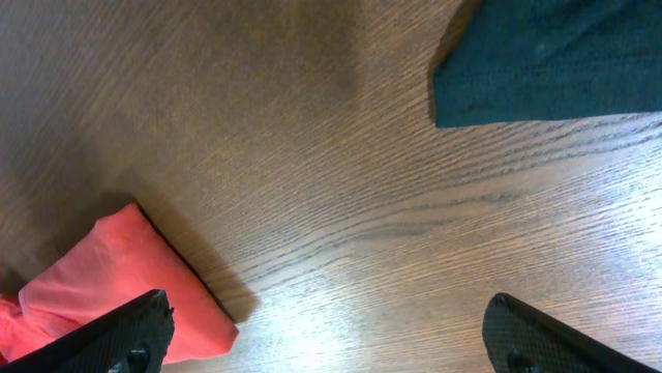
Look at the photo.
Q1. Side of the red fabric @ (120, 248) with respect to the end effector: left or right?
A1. left

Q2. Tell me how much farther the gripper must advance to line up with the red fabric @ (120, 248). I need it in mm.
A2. roughly 139 millimetres

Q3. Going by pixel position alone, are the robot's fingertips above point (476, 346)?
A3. yes

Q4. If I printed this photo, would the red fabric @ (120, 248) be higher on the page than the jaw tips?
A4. yes

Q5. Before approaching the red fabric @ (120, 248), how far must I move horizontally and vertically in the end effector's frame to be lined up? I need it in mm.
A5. left by 160 millimetres, down by 79 millimetres

